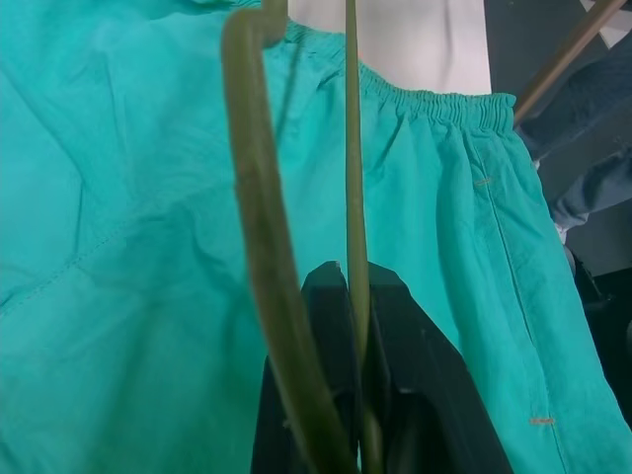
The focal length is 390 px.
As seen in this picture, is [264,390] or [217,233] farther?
[217,233]

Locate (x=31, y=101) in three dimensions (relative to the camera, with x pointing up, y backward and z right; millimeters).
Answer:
(68, -190, -140)

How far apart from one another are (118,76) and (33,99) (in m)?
0.042

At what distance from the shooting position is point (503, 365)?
176mm

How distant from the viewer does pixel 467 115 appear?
0.259 m

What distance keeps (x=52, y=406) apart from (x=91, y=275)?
5.1 cm

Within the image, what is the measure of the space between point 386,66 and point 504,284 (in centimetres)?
19.3

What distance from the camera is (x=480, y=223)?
0.223 meters

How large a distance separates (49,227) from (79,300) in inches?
1.45

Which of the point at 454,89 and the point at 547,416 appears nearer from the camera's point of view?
the point at 547,416

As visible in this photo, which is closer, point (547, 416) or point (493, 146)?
point (547, 416)

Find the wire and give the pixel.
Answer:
[259,227]

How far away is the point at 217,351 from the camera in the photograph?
6.29 inches

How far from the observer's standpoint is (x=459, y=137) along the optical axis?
249 mm

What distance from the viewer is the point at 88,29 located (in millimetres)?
216

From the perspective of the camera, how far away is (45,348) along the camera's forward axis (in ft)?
0.463

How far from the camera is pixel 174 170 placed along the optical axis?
194mm

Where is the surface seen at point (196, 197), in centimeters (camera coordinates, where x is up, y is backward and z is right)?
(2.1, -19.0, -5.8)
